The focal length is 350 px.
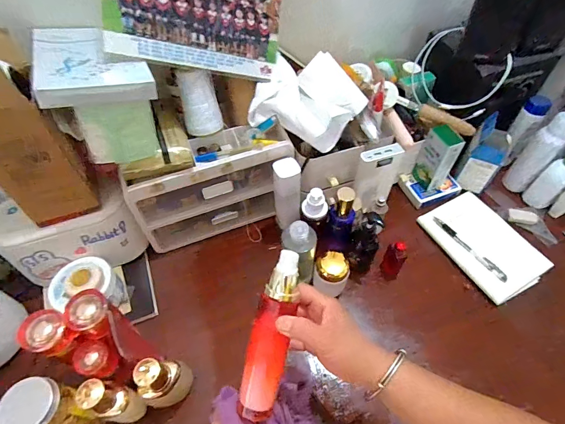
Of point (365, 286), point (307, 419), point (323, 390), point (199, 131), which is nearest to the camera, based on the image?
point (307, 419)

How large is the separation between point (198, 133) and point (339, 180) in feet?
0.883

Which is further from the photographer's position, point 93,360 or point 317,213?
point 317,213

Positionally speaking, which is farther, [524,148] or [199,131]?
[524,148]

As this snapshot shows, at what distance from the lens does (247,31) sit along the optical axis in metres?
0.521

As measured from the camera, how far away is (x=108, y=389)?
432 mm

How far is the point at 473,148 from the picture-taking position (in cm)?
66.3

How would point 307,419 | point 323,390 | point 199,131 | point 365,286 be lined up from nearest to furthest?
1. point 307,419
2. point 323,390
3. point 199,131
4. point 365,286

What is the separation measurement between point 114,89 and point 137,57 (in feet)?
0.205

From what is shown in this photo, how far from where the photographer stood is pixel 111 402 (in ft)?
1.412

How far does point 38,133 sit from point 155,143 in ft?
0.454

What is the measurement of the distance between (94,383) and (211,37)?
469 mm

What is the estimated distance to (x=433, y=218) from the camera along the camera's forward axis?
67.2 centimetres

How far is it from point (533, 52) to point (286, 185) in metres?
0.495

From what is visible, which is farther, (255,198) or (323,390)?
(255,198)

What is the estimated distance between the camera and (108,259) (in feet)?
1.941

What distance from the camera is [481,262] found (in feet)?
2.024

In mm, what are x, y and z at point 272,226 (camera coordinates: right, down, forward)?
(-20, 28, 667)

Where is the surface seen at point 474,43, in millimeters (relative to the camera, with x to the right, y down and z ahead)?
(344, -302, 628)

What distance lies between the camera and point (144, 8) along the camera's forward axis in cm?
44.1

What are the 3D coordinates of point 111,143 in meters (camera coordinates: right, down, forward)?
(-0.228, -0.092, 0.468)

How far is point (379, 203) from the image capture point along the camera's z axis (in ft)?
2.035

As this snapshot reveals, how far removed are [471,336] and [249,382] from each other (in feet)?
1.365
